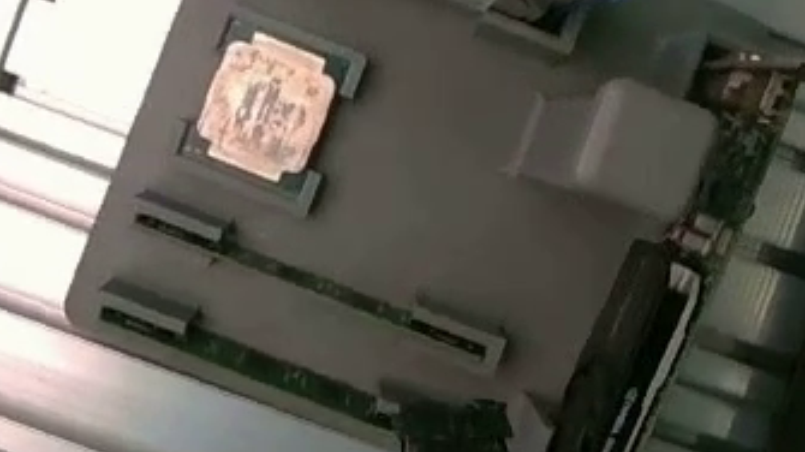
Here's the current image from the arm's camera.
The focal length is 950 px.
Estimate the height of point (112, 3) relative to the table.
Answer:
0.0 cm.
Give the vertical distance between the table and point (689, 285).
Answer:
7.8 cm.
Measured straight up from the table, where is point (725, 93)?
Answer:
5.8 cm.
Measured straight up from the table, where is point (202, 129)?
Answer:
2.3 cm.
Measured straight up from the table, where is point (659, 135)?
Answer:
14.5 cm.
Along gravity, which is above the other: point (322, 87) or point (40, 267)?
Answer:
Point (322, 87).
